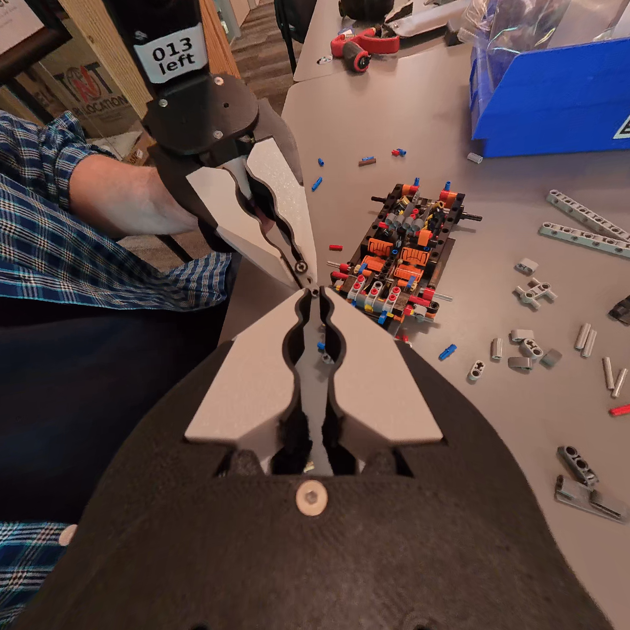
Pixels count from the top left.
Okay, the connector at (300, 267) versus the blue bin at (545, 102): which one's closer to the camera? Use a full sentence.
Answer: The connector at (300, 267) and the blue bin at (545, 102) differ in depth, and the closer of them is the connector.
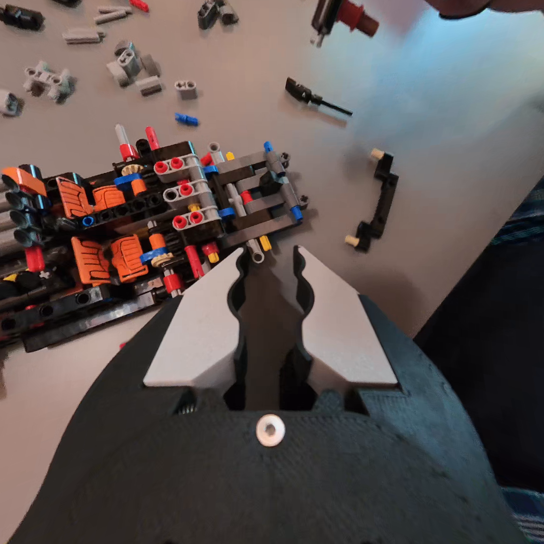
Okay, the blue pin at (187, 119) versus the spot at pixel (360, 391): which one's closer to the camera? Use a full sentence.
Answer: The blue pin at (187, 119) and the spot at pixel (360, 391) differ in depth, and the closer of them is the spot at pixel (360, 391).
